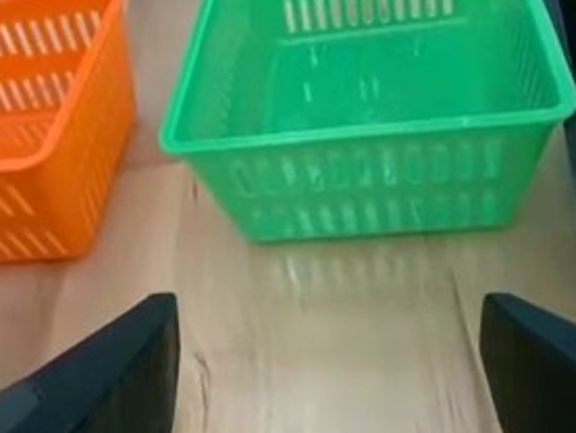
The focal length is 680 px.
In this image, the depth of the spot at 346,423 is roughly 18.9 cm.
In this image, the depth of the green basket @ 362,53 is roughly 29.7 cm.
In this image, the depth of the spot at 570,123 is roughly 16.9 cm.
